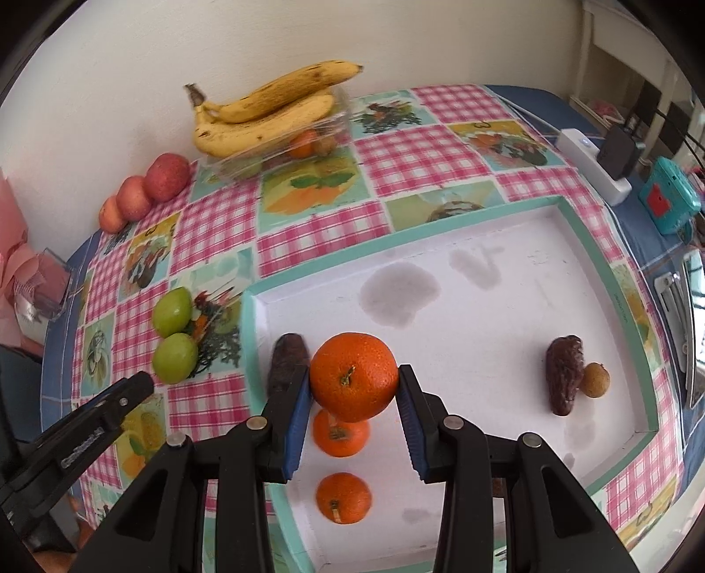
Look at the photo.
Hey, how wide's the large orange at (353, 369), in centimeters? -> 4
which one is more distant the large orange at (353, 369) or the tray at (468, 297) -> tray
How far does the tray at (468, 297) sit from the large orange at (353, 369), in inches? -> 5
